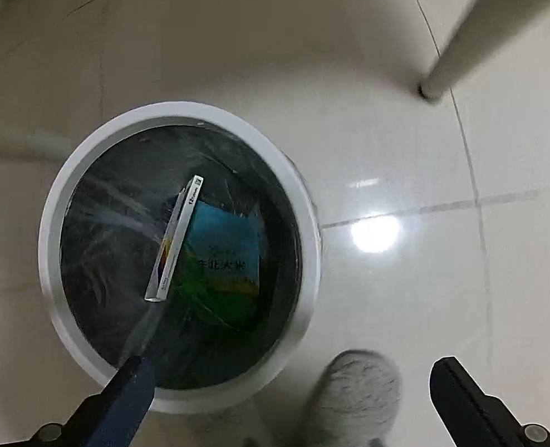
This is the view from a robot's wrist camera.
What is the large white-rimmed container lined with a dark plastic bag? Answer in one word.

Bin

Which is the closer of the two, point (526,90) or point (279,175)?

point (279,175)

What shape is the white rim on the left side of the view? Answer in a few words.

Round, like a ring

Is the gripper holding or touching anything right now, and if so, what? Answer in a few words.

Nothing, it's empty

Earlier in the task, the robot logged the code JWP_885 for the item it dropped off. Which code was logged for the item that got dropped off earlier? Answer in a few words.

JWP_885

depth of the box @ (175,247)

approximately 354 mm

